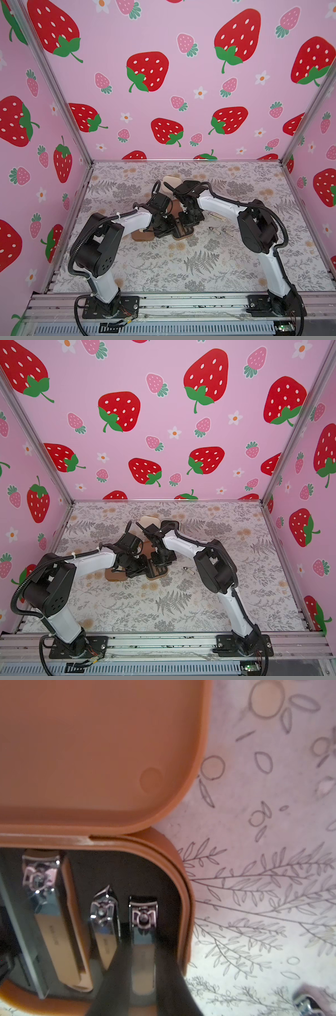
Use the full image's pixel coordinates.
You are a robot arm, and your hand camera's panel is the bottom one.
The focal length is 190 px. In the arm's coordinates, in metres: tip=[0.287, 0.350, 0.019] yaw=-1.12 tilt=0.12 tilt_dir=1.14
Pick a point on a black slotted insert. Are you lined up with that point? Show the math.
Black slotted insert: pixel (132, 872)
Where the gripper would land: (143, 953)
Error right in the image: about -0.005 m
Error up in the image: about 0.043 m
Image right, in the arm's axes = (cos(yaw), sin(yaw)) = (cos(-1.12), sin(-1.12)) = (0.436, -0.900)
Image up, in the arm's axes = (-sin(yaw), cos(yaw)) = (0.900, 0.436)
Move = error right * image right + error up * image up = -0.005 * (0.436, -0.900) + 0.043 * (0.900, 0.436) = (0.037, 0.023) m
New position = tip + move = (0.287, 0.350) + (0.037, 0.023) = (0.324, 0.373) m
Distance to move = sqrt(0.037^2 + 0.023^2) = 0.044 m
Lined up (within 0.02 m)? 0.044 >= 0.02, so no
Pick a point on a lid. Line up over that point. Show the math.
Lid: pixel (39, 746)
Where the gripper would land: (143, 953)
Error right in the image: about -0.036 m
Error up in the image: about 0.088 m
Image right, in the arm's axes = (cos(yaw), sin(yaw)) = (cos(-1.12), sin(-1.12)) = (0.436, -0.900)
Image up, in the arm's axes = (-sin(yaw), cos(yaw)) = (0.900, 0.436)
Move = error right * image right + error up * image up = -0.036 * (0.436, -0.900) + 0.088 * (0.900, 0.436) = (0.064, 0.071) m
New position = tip + move = (0.287, 0.350) + (0.064, 0.071) = (0.351, 0.421) m
Distance to move = sqrt(0.064^2 + 0.071^2) = 0.096 m
Lined up to begin with (within 0.02 m)? 0.096 >= 0.02, so no
